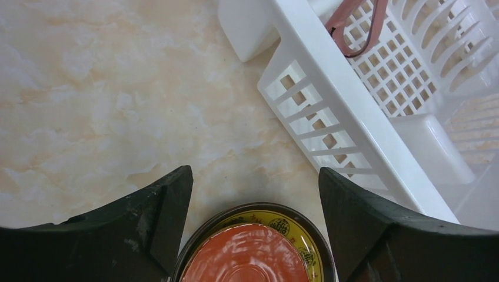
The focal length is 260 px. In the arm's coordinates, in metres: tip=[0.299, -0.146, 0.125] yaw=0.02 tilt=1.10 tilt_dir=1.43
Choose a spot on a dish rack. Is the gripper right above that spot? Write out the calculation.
Dish rack: pixel (425, 117)
Spot straight below the gripper: (220, 181)
Offset right in the picture ~ 0.147 m
Offset up in the picture ~ 0.049 m
Picture right, in the arm's axes = (cos(yaw), sin(yaw)) = (cos(0.02), sin(0.02)) = (1.000, 0.020)
Picture up, in the arm's axes = (-sin(yaw), cos(yaw)) = (-0.020, 1.000)
Move = offset right * picture right + offset up * picture up = 0.147 * (1.000, 0.020) + 0.049 * (-0.020, 1.000) = (0.146, 0.052) m
Target = tip + move = (0.299, -0.146) + (0.146, 0.052) = (0.445, -0.094) m
Length of the move = sqrt(0.146**2 + 0.052**2) = 0.155 m
Lined up (within 0.02 m)? 0.155 >= 0.02, so no
